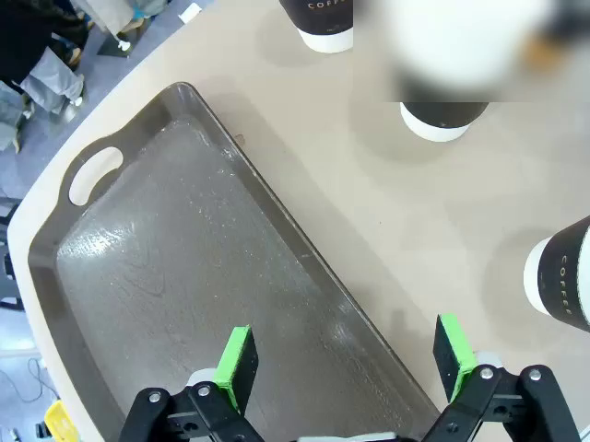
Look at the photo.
Question: From the viewpoint of this shot, is the paper cup located at (x=562, y=281) under 0.07 m away? True or false?
Answer: False

Question: From the viewpoint of this shot, is pixel (x=140, y=332) under 0.52 m away? True or false?
Answer: True

Question: From the viewpoint of this shot, is pixel (x=272, y=415) under 0.2 m away? True or false?
Answer: False

Question: From the viewpoint of this shot, is pixel (x=513, y=386) under 0.2 m away? True or false?
Answer: True

Question: From the viewpoint of this shot, is pixel (x=20, y=180) under 0.93 m away? True or false?
Answer: False

Question: From the viewpoint of this shot, is pixel (x=403, y=244) under 0.1 m away? True or false?
Answer: False

Question: Which object has the greater depth, pixel (x=523, y=177) or pixel (x=100, y=118)?
Answer: Pixel (x=100, y=118)

